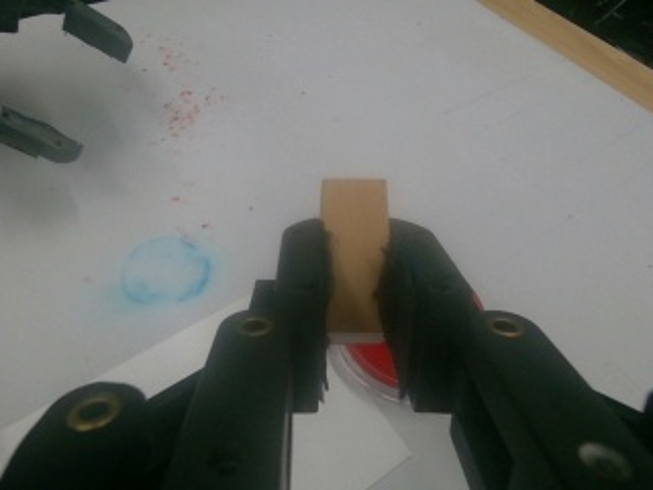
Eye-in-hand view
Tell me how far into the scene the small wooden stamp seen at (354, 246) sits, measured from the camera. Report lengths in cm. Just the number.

10.7

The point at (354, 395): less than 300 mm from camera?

yes

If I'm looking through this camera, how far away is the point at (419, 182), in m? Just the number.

0.299

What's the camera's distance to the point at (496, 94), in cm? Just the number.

36.2

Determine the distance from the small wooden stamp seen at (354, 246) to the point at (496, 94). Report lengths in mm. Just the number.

312

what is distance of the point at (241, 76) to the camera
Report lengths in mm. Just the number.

352

